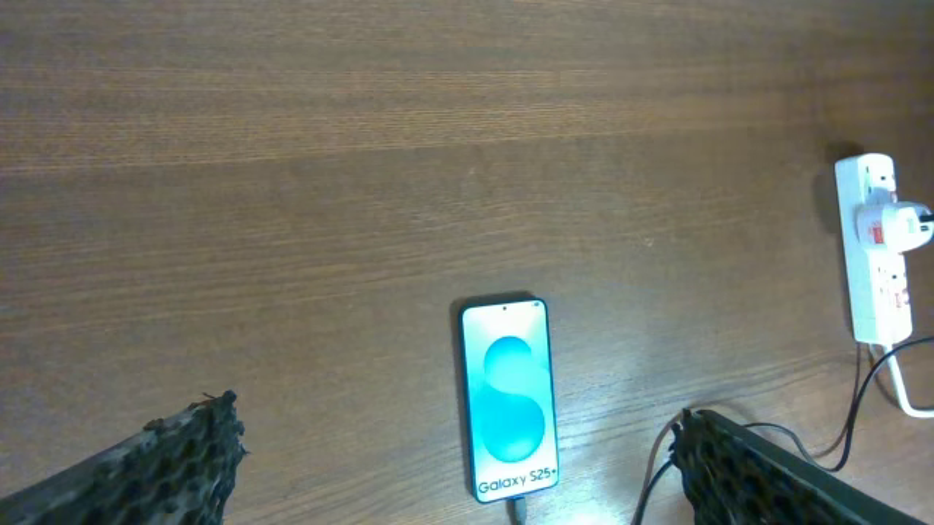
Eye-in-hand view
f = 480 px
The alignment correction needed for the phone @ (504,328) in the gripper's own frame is 2.9 cm to the right and 14.2 cm down.
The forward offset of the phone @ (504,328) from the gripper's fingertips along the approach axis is 24.7 cm.
